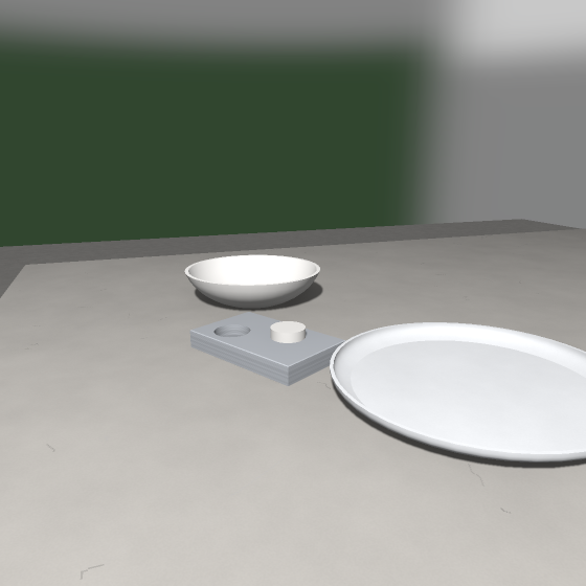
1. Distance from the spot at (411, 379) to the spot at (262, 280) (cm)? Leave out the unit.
22.9
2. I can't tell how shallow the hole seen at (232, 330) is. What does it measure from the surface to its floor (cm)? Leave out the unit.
0.7
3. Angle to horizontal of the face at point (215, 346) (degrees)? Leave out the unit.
90
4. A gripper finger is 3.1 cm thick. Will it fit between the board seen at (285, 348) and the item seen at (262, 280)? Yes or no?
No.
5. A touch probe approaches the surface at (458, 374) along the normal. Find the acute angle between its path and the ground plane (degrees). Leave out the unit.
90
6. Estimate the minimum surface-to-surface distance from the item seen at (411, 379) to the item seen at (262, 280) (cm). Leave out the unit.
8.5
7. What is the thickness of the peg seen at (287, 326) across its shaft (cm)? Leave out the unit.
2.3
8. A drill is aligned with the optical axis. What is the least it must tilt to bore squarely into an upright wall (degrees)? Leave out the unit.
16
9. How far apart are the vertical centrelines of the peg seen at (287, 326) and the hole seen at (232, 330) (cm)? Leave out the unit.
3.9
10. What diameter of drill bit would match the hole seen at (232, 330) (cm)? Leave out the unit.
2.4
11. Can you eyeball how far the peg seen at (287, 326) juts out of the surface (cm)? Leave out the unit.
0.7
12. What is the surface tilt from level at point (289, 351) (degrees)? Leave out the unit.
0
